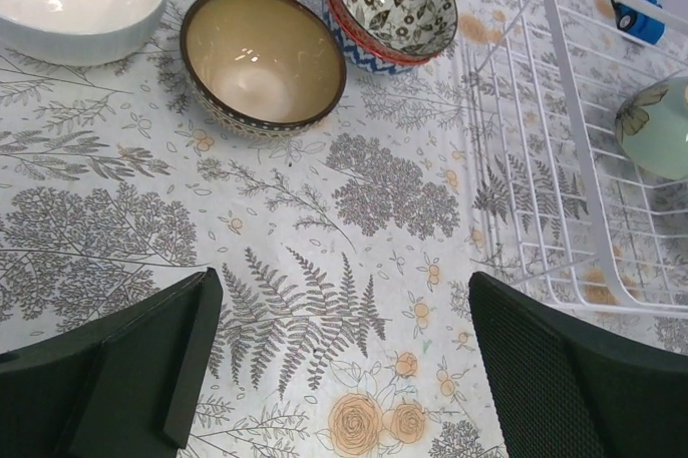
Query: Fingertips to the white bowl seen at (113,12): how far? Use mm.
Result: Approx. 280 millimeters
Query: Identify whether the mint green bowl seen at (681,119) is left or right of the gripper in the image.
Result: Right
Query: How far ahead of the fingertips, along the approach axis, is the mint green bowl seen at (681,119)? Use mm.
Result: Approx. 266 millimeters
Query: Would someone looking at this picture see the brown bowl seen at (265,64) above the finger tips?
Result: Yes
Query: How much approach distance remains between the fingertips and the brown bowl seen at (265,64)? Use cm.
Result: Approx. 23.4 centimeters
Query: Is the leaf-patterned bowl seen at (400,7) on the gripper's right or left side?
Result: Right
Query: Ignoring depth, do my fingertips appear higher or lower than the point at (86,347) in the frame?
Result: Higher
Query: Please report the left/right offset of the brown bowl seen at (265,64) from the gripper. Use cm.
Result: Left 6.4 centimeters
